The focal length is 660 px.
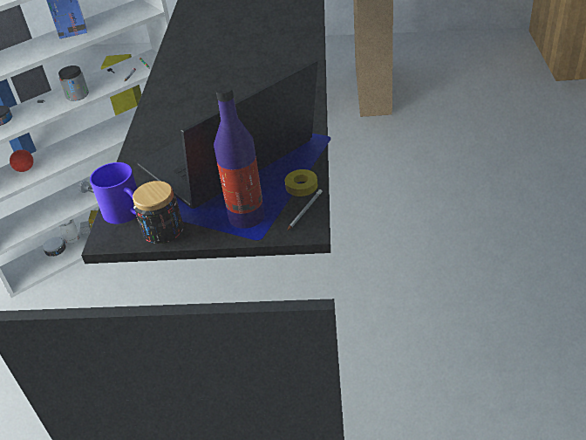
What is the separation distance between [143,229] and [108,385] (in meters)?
0.354

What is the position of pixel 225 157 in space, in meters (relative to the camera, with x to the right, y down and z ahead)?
(-0.127, -0.117, 1.236)

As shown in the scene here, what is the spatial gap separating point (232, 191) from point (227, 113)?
167mm

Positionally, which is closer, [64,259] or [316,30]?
[316,30]

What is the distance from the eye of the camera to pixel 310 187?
1403mm

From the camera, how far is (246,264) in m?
2.511

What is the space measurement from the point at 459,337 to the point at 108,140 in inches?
56.79

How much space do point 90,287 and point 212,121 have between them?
1.428m

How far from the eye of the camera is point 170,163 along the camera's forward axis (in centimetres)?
152.5

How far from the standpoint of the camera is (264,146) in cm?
144.9

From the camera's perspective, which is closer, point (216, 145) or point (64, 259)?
point (216, 145)

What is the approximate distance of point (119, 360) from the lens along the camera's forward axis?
102.3cm

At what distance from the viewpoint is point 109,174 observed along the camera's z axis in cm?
141.2

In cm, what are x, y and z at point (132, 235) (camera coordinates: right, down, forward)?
(-33.5, 3.2, 136.6)

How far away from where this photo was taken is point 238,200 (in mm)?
1300

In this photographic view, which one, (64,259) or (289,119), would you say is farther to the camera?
(64,259)

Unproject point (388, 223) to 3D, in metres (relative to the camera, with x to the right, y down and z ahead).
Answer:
(0.373, 0.015, 2.610)

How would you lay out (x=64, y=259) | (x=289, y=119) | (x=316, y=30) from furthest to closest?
(x=64, y=259) → (x=316, y=30) → (x=289, y=119)

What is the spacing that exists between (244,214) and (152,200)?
0.185 meters

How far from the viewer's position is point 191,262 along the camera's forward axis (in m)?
2.544

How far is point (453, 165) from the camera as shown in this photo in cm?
285.1

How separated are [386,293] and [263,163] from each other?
1.014 m

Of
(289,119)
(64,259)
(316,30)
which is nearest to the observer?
(289,119)
